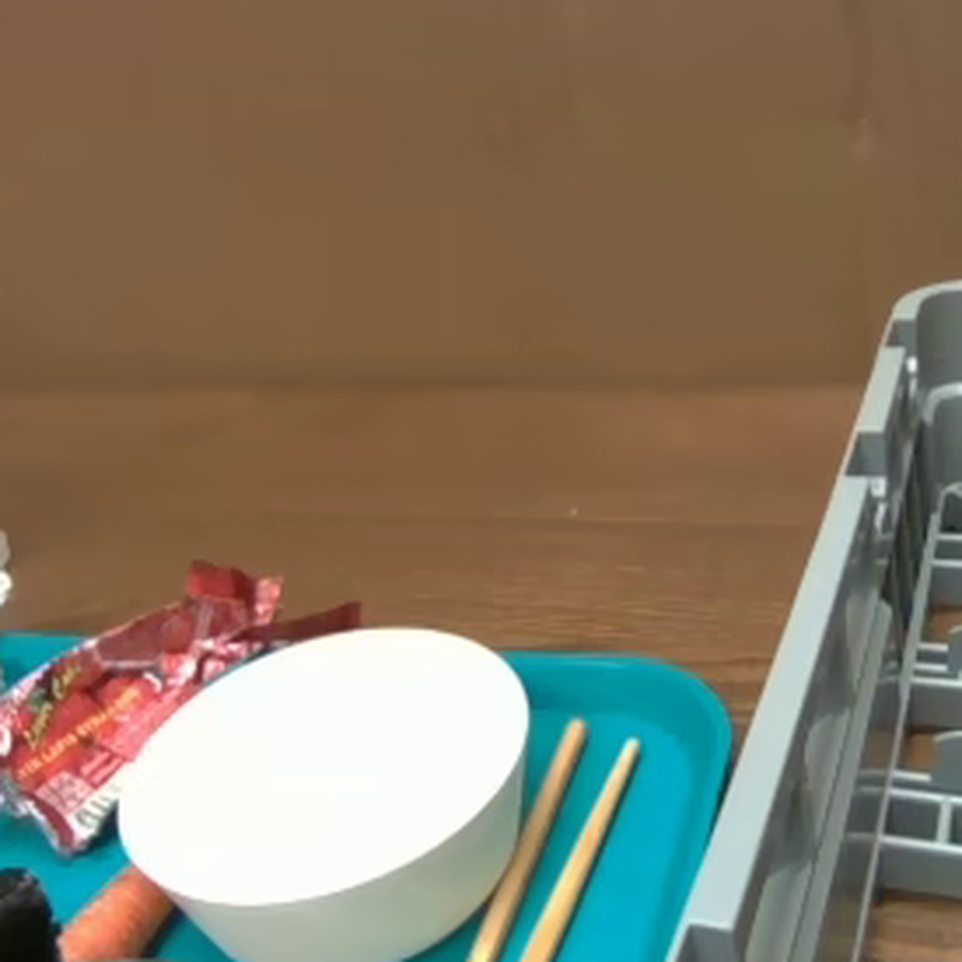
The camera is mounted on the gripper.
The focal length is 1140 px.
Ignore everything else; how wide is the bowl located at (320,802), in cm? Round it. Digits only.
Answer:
11
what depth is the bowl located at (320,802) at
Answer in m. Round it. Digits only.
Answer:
0.33
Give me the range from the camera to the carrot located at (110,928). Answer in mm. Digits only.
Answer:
320
